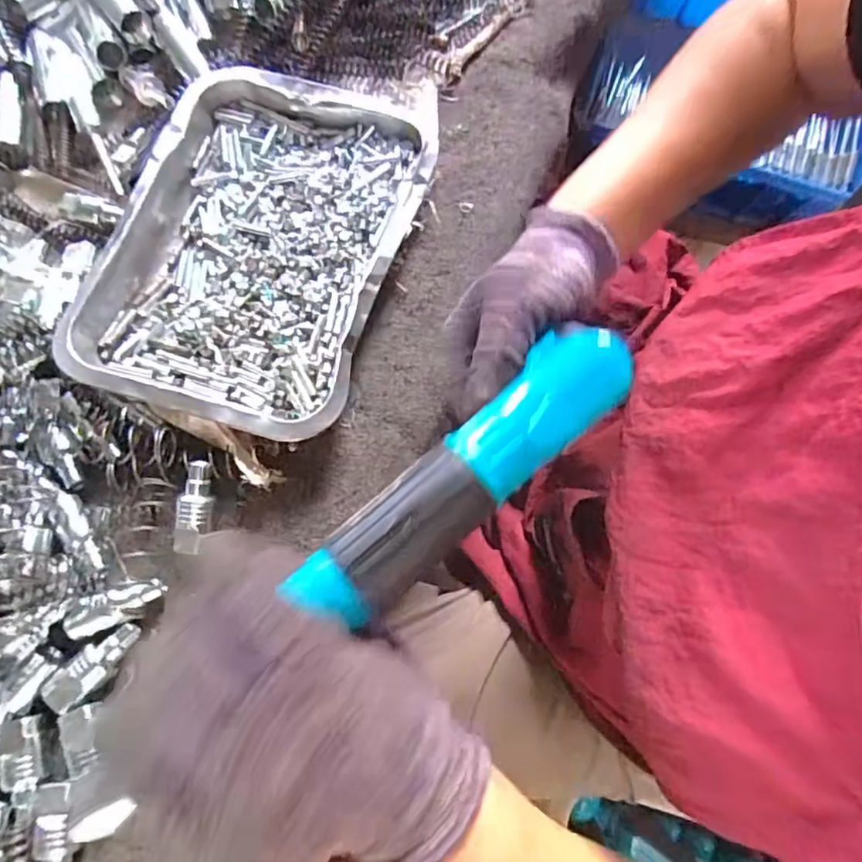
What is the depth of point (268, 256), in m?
0.383
